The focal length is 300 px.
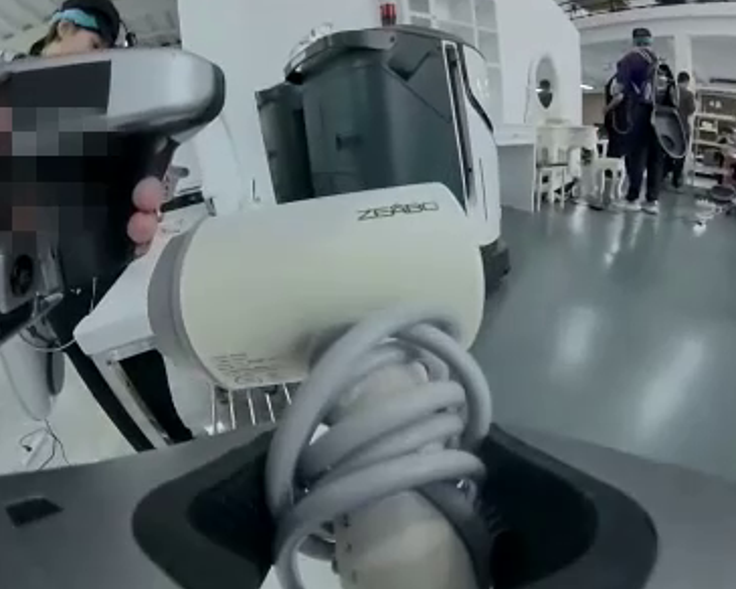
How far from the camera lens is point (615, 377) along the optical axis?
30.07 inches

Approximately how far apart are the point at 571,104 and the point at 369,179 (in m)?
3.508

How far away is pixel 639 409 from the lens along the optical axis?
2.119ft

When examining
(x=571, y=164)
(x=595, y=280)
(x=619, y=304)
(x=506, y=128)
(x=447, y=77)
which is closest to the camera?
(x=447, y=77)

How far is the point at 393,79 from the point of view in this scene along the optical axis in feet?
2.496

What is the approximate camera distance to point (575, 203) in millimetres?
2439

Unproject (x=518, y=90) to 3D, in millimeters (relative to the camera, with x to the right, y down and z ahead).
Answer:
(1369, -1886, 2277)

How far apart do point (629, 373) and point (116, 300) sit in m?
1.386

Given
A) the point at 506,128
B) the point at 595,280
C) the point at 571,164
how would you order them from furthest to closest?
the point at 571,164, the point at 506,128, the point at 595,280

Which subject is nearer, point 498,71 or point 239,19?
point 239,19

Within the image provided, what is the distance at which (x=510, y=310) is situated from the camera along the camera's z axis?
1143 millimetres

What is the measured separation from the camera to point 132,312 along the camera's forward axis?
1.600 ft

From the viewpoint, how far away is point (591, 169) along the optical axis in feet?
8.466

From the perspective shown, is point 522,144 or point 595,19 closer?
point 522,144

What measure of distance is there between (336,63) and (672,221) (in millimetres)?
2863

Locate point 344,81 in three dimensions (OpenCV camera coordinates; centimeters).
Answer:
(-8.2, -64.8, 81.8)

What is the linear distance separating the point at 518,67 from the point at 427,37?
7.388 feet

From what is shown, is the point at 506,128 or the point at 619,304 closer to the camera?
the point at 619,304

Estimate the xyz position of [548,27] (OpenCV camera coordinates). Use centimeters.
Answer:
(182.6, -275.7, 218.1)

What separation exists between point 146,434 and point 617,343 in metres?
1.408

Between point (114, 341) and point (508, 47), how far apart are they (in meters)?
3.195

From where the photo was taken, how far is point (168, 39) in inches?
106.32

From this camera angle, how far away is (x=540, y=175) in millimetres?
2250
